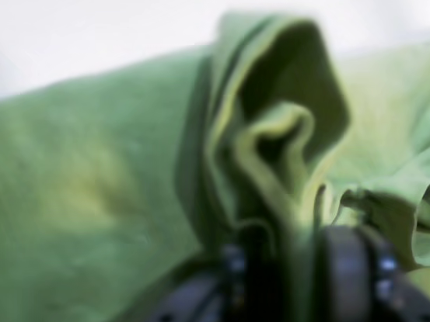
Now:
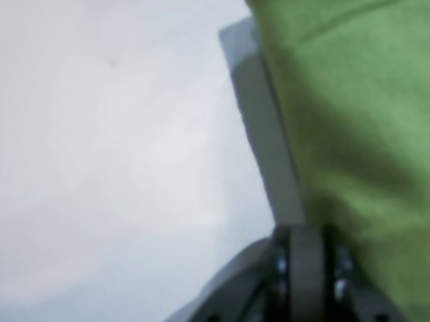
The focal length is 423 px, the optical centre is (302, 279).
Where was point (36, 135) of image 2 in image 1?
out of view
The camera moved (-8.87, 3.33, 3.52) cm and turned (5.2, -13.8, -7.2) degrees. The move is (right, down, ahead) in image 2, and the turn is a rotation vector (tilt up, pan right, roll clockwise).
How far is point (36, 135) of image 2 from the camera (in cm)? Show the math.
Same point in image 1: out of view, so can't triangulate
Depth by eye ≈ 9.4 cm
